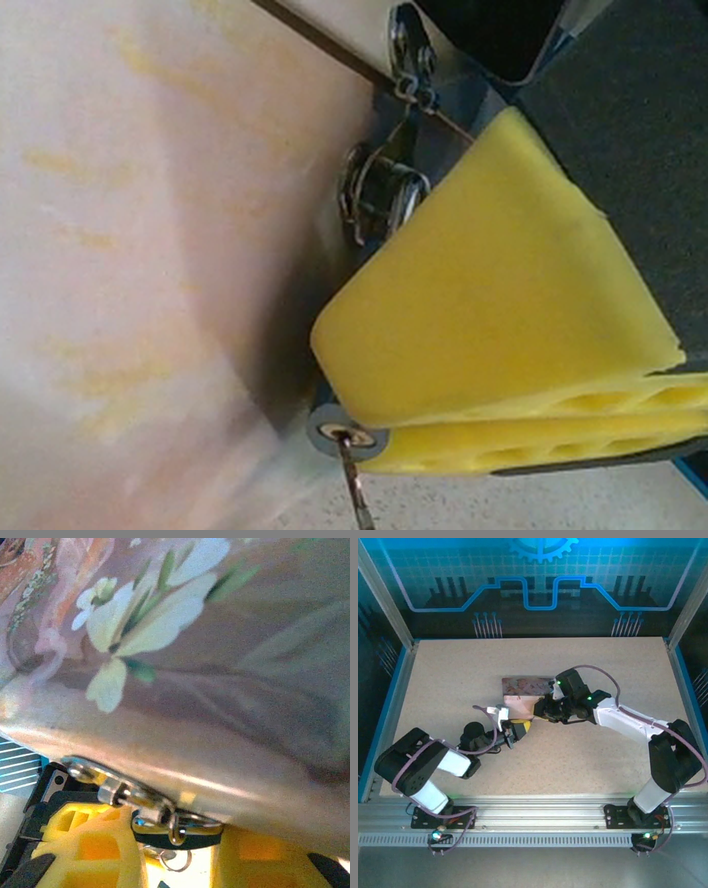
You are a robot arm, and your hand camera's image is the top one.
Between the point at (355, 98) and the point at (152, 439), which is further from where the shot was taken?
point at (355, 98)
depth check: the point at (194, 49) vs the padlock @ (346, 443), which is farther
padlock @ (346, 443)
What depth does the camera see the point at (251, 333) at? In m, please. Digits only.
0.096
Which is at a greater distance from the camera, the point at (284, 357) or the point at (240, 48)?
point at (284, 357)
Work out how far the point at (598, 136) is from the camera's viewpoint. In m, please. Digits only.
0.096
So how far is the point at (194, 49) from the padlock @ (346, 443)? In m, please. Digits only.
0.056
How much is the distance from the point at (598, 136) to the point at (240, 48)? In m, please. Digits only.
0.044
